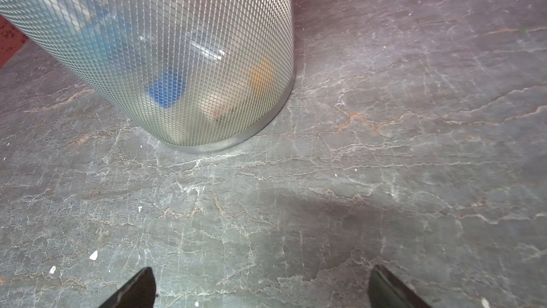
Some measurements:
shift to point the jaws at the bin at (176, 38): left: 52 mm / up: 86 mm
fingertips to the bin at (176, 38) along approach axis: 101 mm
